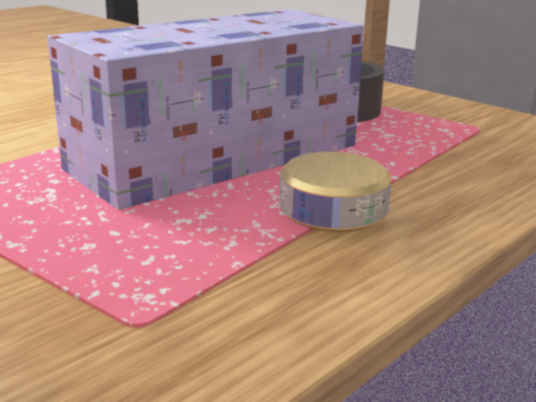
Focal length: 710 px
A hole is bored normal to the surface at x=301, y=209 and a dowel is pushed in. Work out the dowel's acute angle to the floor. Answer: 0°
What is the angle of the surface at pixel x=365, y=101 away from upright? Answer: 0°
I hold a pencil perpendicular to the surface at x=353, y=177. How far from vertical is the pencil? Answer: 0°
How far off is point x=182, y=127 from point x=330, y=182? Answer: 12.9 cm
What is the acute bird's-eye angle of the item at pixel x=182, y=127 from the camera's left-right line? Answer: 38°
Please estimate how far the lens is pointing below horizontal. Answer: 24°
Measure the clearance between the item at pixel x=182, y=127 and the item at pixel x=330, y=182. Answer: 5.5 cm
